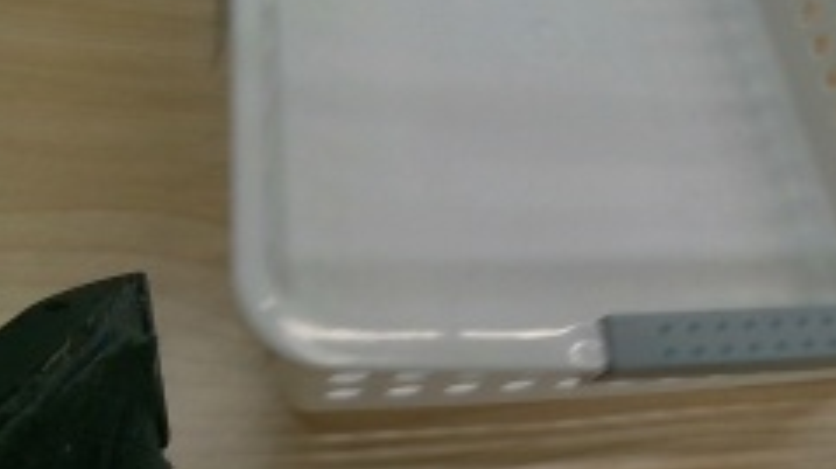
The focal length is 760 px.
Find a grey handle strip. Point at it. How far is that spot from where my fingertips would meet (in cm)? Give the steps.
Where the fingertips would meet: pixel (523, 337), depth: about 11.4 cm
Grey handle strip: pixel (767, 341), depth: about 14.4 cm
Ahead = object depth - fingertip depth = 14.4 - 11.4 = 3.0 cm
Right of the fingertips: about 4.9 cm
Down from the fingertips: about 0.3 cm
Distance = sqrt(ahead^2 + right^2 + down^2) = sqrt(3.0^2 + 4.9^2 + 0.3^2) = 5.8 cm
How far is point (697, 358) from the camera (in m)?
0.14
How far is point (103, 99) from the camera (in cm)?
23.1
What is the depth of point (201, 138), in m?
0.23
